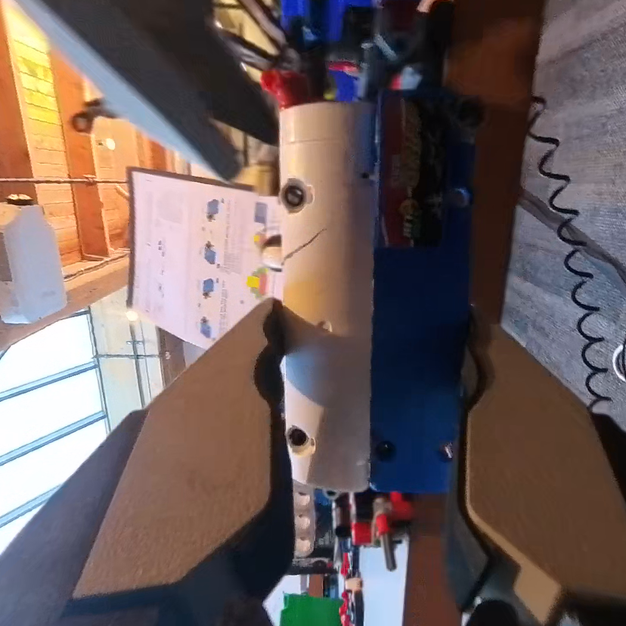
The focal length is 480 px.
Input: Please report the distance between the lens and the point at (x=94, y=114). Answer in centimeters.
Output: 552.9 cm.
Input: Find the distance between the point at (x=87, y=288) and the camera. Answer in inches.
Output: It's about 191.3 in away.
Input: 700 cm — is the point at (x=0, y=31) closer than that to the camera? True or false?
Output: true
